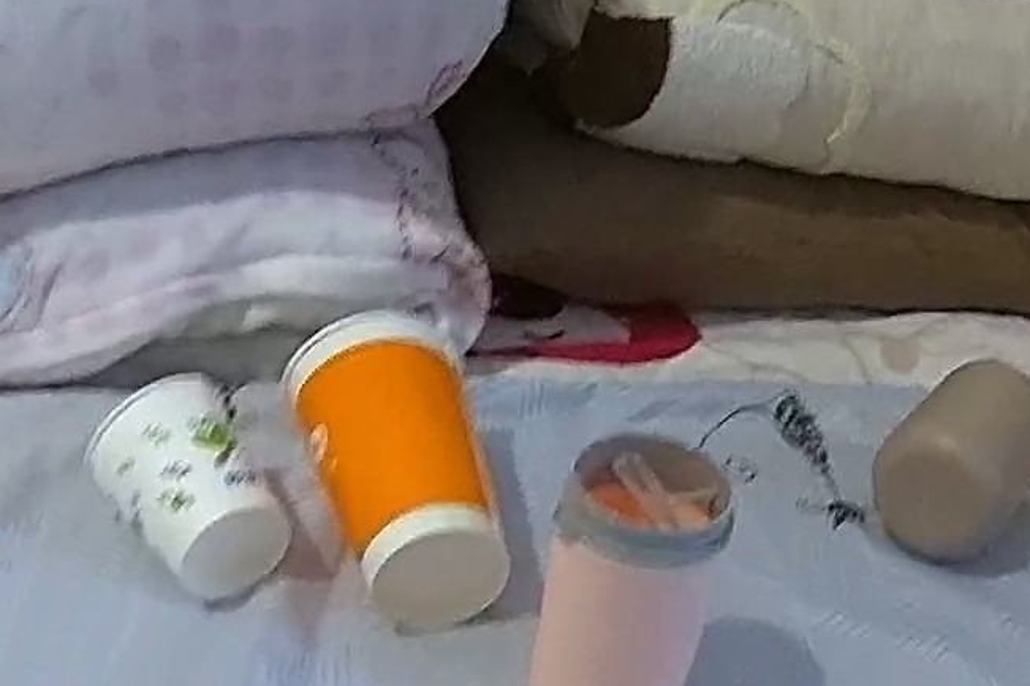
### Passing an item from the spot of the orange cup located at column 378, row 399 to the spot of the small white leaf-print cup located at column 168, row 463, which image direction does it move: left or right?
left

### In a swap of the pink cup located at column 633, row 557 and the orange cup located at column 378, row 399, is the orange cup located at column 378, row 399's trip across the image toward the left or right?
right

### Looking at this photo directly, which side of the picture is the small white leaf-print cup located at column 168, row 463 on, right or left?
left

